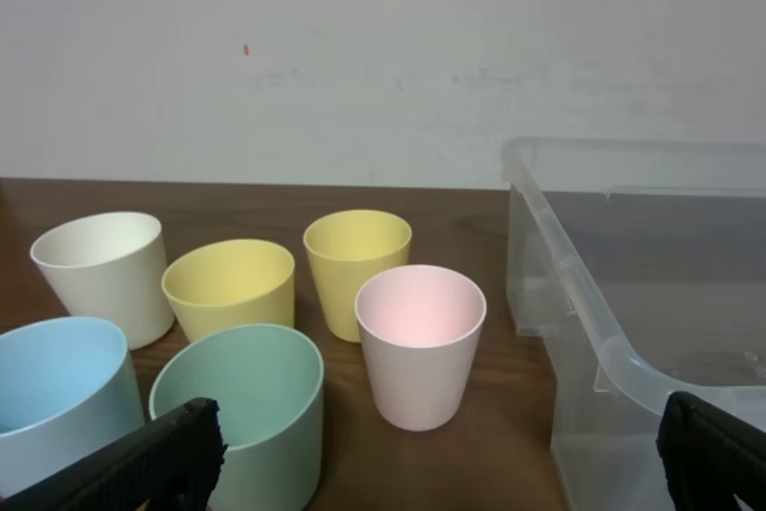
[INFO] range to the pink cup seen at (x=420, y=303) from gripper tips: 0.21 m
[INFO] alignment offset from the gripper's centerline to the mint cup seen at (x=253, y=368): left 0.10 m and down 0.09 m
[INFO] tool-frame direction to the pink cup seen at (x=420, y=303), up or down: down
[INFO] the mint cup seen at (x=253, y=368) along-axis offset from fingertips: 0.13 m
